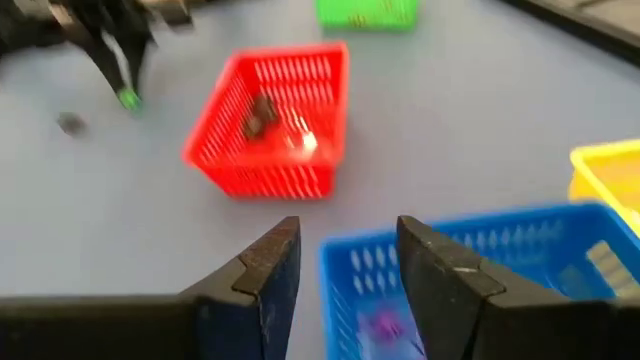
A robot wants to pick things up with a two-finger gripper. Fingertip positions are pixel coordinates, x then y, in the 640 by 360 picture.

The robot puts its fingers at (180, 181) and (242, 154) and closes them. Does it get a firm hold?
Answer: Yes

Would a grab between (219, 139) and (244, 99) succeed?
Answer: No

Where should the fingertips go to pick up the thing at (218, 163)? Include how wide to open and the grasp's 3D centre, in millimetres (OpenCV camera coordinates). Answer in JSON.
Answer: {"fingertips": [[332, 114], [358, 112]], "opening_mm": 23, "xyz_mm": [26, -59, 290]}

